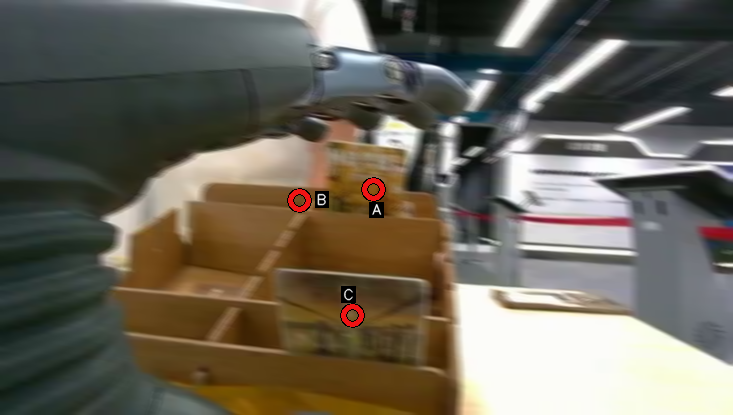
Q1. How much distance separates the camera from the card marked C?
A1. The depth of the card marked C is 13.3 centimetres.

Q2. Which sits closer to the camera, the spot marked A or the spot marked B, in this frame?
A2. Between the spot marked A and the spot marked B, the one closer to the camera is the spot marked A.

